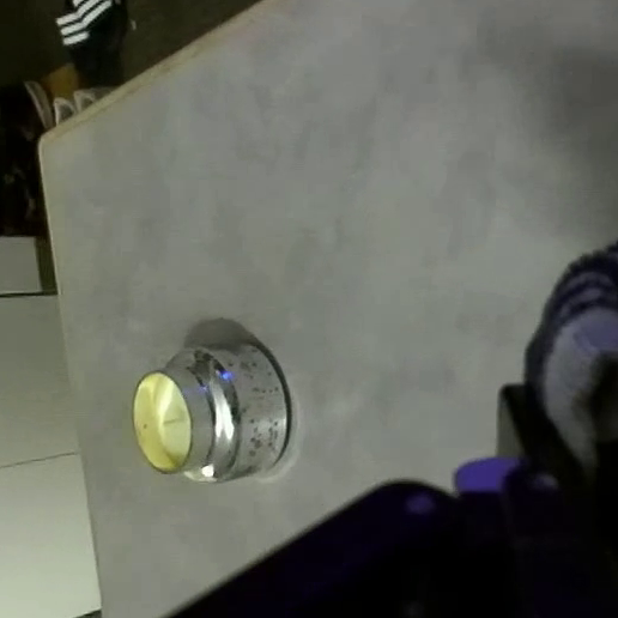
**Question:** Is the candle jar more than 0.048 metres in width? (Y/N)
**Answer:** Y

